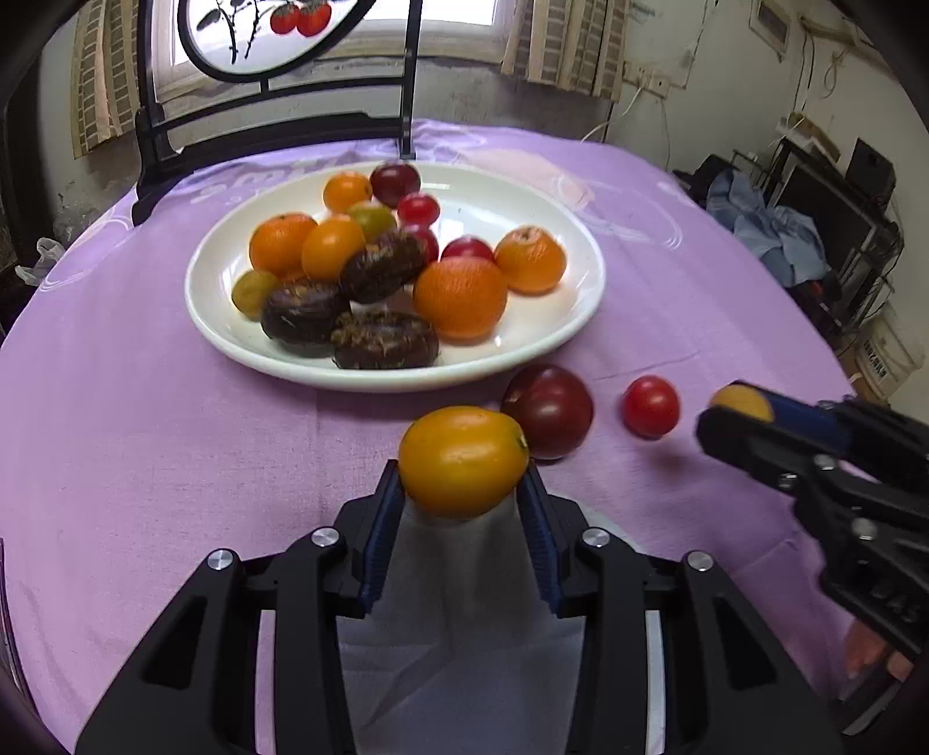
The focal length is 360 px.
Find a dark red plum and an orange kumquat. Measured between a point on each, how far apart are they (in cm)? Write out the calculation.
Dark red plum: pixel (549, 411), depth ≈ 13.0 cm
Orange kumquat: pixel (463, 460), depth ≈ 10.3 cm
Offset across the image ≈ 3.5 cm
Depth offset = 13.0 − 10.3 = 2.7 cm
Straight-line distance = √(offset across the image² + depth offset²) = √(3.5² + 2.7²) = 4.4 cm
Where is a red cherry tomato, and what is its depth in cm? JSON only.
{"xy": [650, 405], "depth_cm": 15.1}
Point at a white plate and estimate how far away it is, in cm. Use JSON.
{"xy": [511, 360], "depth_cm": 13.2}
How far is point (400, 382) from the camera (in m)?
0.122
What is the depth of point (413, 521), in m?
0.127
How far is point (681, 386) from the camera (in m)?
0.187
